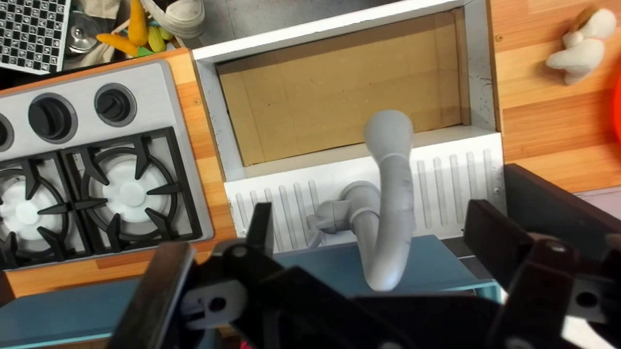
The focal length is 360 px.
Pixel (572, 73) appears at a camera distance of 35.7 cm.
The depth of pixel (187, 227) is 44.4 cm.
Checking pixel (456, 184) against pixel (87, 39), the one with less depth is pixel (456, 184).
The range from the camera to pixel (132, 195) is 42.7 cm.
